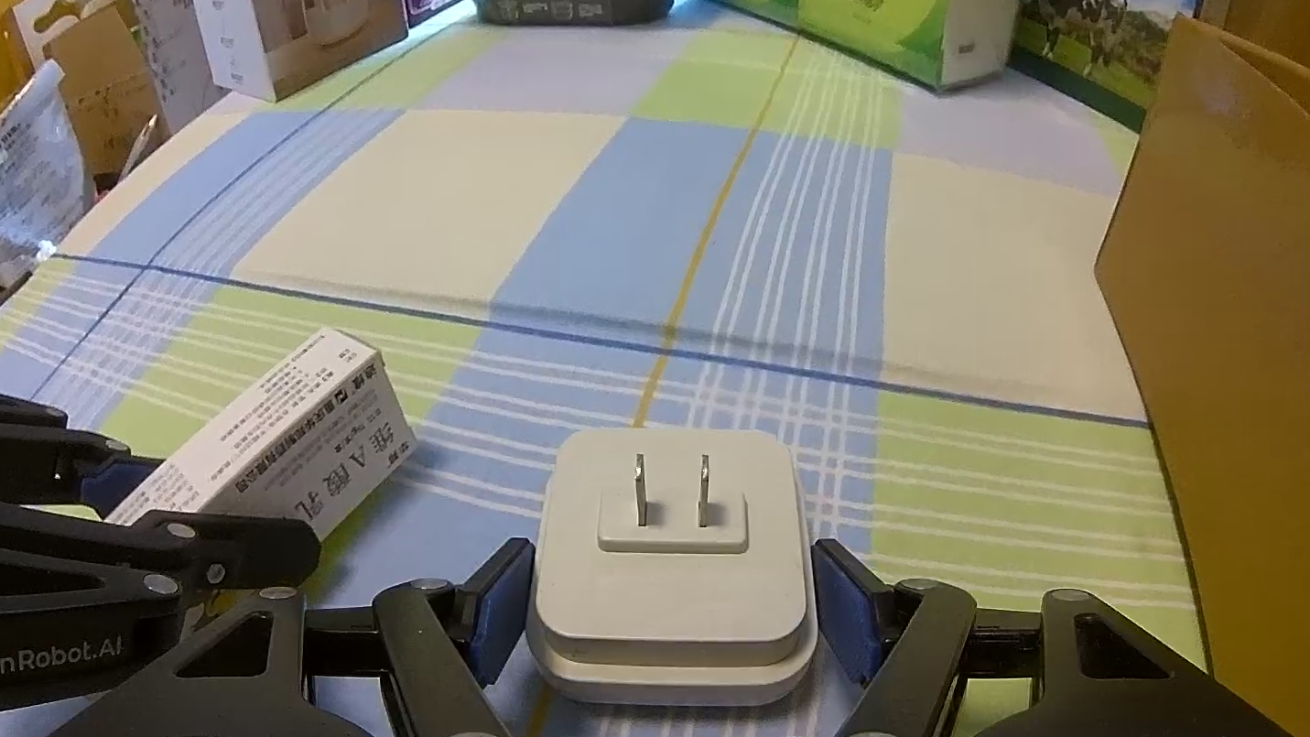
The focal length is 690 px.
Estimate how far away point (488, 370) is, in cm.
23.4
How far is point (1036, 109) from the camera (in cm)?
39.5
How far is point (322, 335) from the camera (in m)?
0.180
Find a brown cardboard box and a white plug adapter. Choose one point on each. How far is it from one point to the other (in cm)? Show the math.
Brown cardboard box: at (1250, 268), depth ≈ 14.7 cm
White plug adapter: at (671, 591), depth ≈ 12.2 cm
Offset across the image ≈ 18.5 cm
Depth offset = 14.7 - 12.2 = 2.5 cm
Distance = √(offset across the image² + depth offset²) = √(18.5² + 2.5²) = 18.7 cm
